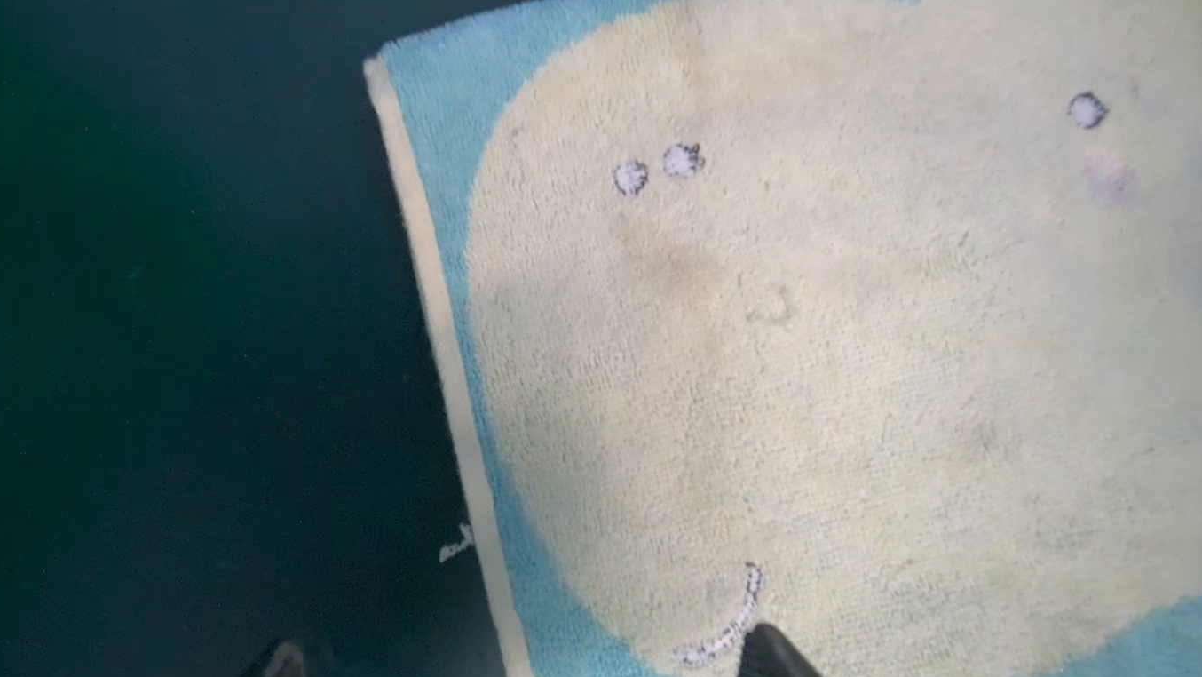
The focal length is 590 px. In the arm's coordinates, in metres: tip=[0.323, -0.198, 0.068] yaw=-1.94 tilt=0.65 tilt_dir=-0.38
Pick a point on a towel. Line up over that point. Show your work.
Towel: at (877, 330)
Going straight down, the gripper lands at: (513, 560)
Error right in the picture ≈ 0.094 m
Error up in the picture ≈ 0.054 m
Picture right, in the arm's axes = (cos(yaw), sin(yaw)) = (cos(-1.94), sin(-1.94)) = (-0.361, -0.933)
Picture up, in the arm's axes = (-sin(yaw), cos(yaw)) = (0.933, -0.361)
Move = error right * picture right + error up * picture up = 0.094 * (-0.361, -0.933) + 0.054 * (0.933, -0.361) = (0.016, -0.107) m
Target = tip + move = (0.323, -0.198) + (0.016, -0.107) = (0.339, -0.305) m
Length of the move = sqrt(0.016^2 + (-0.107)^2) = 0.108 m
Already lined up (within 0.02 m)? 0.108 >= 0.02, so no
